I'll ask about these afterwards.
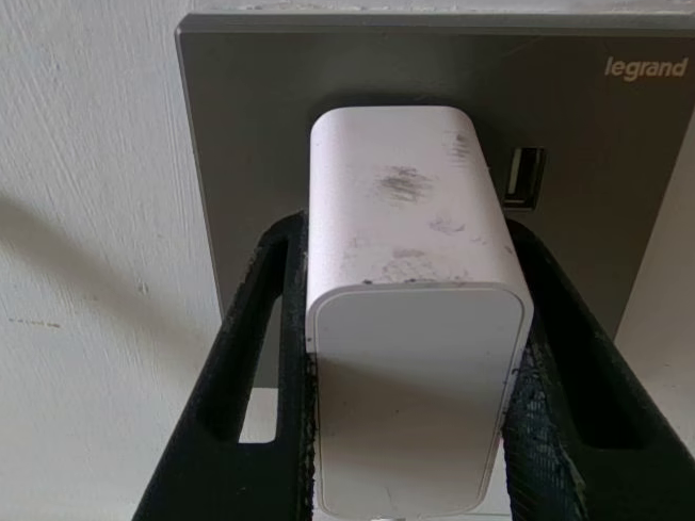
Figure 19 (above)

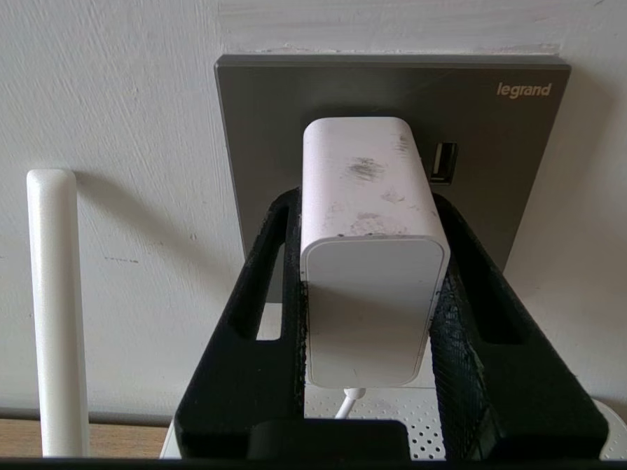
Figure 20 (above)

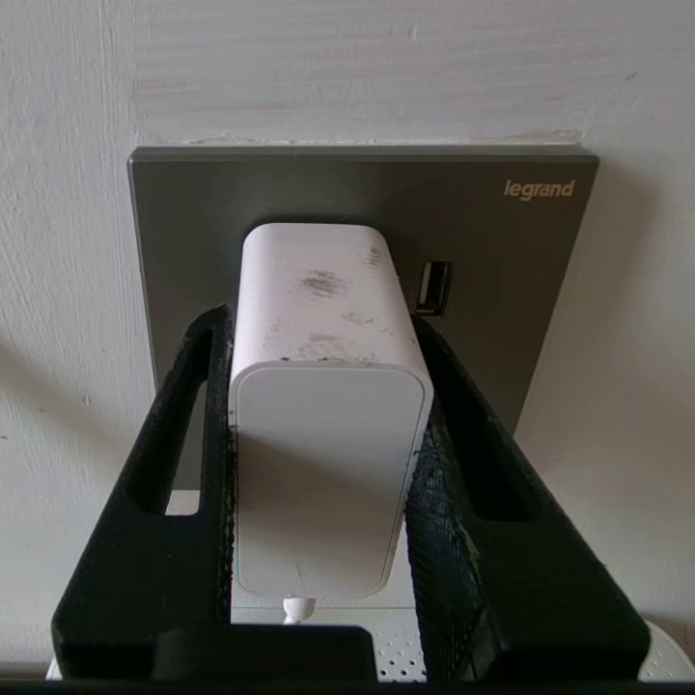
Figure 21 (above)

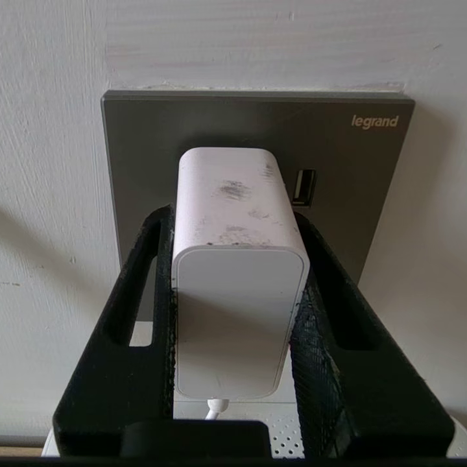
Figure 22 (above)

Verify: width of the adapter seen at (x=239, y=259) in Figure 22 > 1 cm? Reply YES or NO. YES.
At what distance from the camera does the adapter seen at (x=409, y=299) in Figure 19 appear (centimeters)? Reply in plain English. I'd estimate 9.0 cm.
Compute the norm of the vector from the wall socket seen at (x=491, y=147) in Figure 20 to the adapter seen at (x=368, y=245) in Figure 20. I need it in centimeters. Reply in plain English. It's about 5.7 cm.
